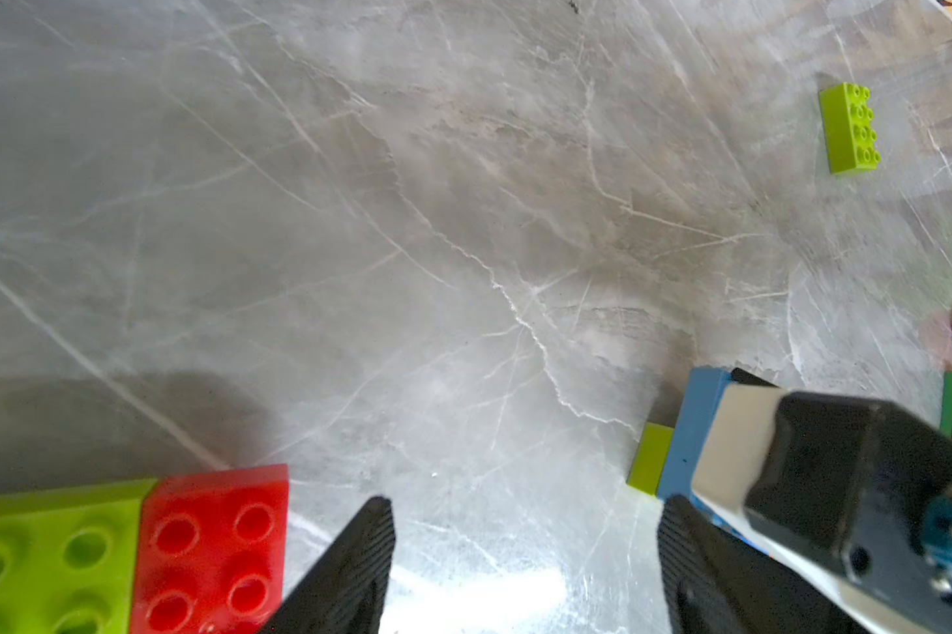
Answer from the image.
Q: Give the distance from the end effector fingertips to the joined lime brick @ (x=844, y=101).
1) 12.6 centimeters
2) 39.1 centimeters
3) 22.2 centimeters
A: 2
